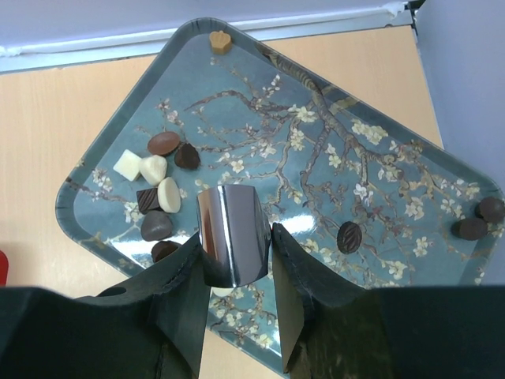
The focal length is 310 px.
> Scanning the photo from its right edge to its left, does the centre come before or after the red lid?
before
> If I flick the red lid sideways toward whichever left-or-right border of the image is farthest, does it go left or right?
right
